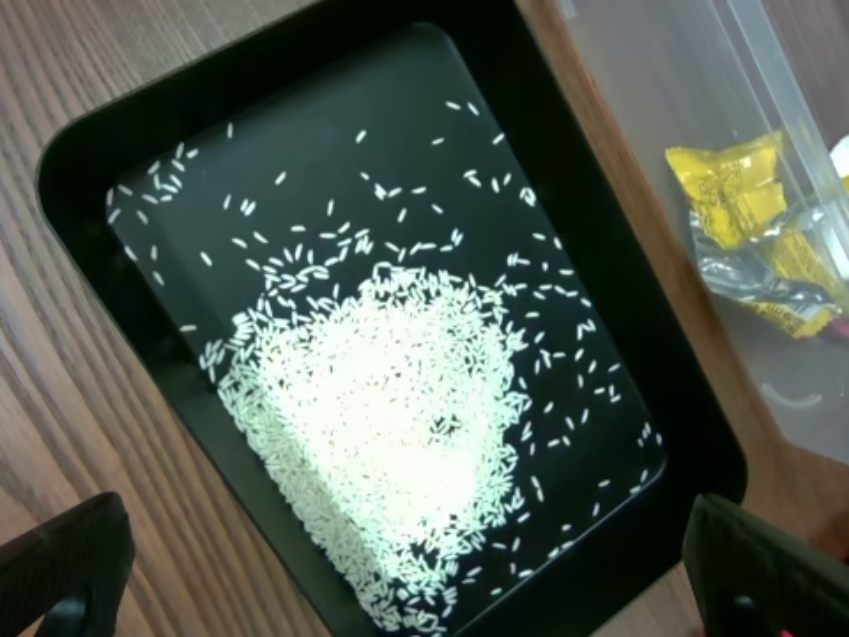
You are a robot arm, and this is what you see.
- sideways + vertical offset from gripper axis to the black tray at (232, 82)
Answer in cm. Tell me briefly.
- The gripper should go 6.7 centimetres left and 5.8 centimetres up.
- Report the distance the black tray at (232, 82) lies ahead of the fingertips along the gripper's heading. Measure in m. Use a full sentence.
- For the fingertips to be even with the black tray at (232, 82), the arm must advance 0.161 metres.
